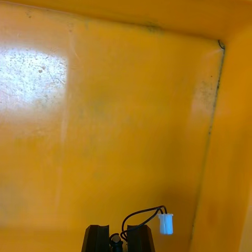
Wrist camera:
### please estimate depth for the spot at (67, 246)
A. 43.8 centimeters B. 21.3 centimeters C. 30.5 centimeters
B

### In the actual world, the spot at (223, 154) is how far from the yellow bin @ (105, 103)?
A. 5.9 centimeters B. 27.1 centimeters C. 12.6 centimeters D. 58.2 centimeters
C

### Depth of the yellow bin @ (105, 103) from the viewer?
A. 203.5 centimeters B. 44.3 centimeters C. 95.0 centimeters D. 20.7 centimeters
D

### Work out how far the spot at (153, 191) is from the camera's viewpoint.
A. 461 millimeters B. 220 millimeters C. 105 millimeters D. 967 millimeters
B

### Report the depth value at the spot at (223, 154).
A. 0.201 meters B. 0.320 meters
A

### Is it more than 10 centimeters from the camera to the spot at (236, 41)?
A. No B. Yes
B

